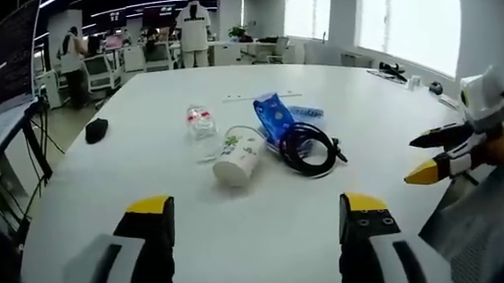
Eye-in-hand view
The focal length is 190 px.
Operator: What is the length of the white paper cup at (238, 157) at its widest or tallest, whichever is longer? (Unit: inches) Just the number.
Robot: 3.8
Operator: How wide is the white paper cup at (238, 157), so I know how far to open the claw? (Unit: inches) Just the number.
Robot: 2.2
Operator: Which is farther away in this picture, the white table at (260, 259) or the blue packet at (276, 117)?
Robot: blue packet
